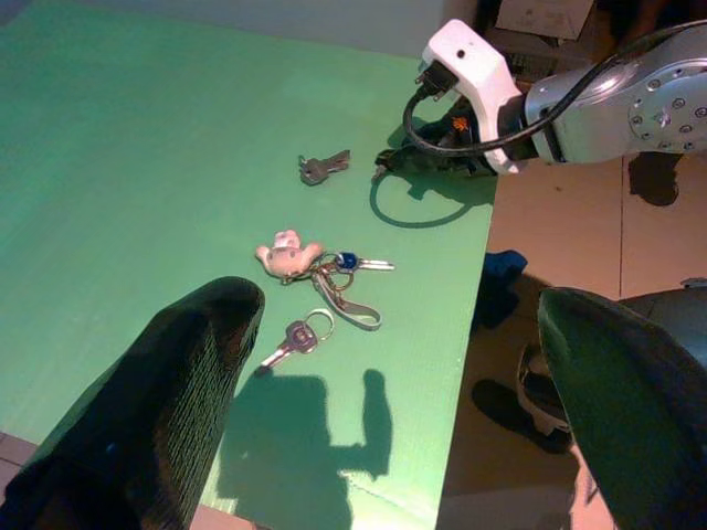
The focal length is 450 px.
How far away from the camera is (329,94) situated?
1.472ft

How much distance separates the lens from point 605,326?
3.07 inches

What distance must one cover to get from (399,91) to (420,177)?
4.38 inches

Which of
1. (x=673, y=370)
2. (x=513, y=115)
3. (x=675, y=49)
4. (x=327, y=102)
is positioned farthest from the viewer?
(x=327, y=102)

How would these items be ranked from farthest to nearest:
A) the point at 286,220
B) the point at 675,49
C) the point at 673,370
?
the point at 286,220 → the point at 675,49 → the point at 673,370

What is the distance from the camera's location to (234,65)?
475mm

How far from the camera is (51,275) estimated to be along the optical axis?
35.0cm

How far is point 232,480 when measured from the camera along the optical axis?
279 mm

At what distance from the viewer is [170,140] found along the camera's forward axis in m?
0.421

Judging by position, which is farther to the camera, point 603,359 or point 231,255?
point 231,255

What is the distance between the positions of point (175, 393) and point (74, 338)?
0.317 meters

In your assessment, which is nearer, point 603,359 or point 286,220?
point 603,359

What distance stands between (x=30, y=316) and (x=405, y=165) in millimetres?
319

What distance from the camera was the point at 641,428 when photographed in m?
0.067

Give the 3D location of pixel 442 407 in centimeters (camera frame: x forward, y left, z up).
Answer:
(30.4, -5.9, -9.5)

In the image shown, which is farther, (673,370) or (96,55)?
(96,55)

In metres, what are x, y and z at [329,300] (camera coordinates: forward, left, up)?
(0.332, 0.019, -0.024)

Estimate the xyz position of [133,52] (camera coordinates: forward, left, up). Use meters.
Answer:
(0.489, 0.246, 0.240)

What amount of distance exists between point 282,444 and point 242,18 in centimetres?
44.6

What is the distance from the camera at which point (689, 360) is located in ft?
0.225

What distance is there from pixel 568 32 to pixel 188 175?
86.9 cm

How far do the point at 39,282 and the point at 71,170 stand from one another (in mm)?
117

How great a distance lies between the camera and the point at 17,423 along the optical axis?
294 millimetres
